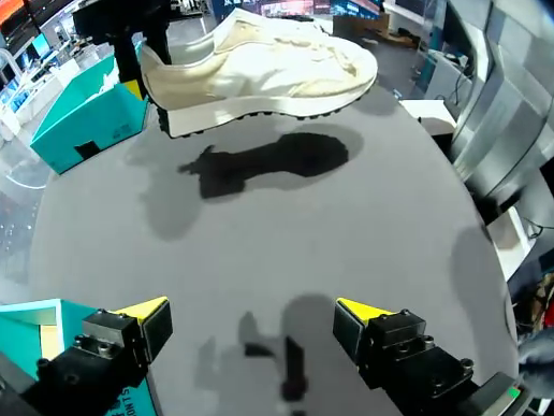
Between the spot at (398, 200) and the spot at (213, 332), the one that comes first in depth is the spot at (213, 332).
The spot at (159, 277) is at a depth of 28 cm.
In the depth comparison of the spot at (293, 160) and the spot at (150, 400), the closer one is the spot at (150, 400).
Measured from the camera, the closer of the spot at (418, 58) and the spot at (325, 320) is the spot at (325, 320).
The estimated distance from the spot at (150, 400) to the spot at (398, 200) is 47 cm.
Taking depth into account, the spot at (325, 320) and the spot at (159, 277) are 23 cm apart.
